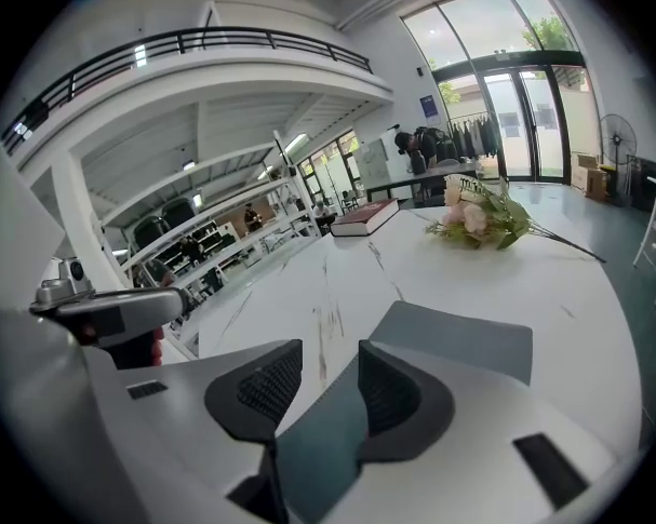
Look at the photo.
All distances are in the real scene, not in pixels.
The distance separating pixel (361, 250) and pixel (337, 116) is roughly 509 centimetres.
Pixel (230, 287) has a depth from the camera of 186 centimetres.
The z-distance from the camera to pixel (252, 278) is 186 centimetres.
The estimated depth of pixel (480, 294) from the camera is 16 centimetres.
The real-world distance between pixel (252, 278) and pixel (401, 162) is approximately 401 centimetres.
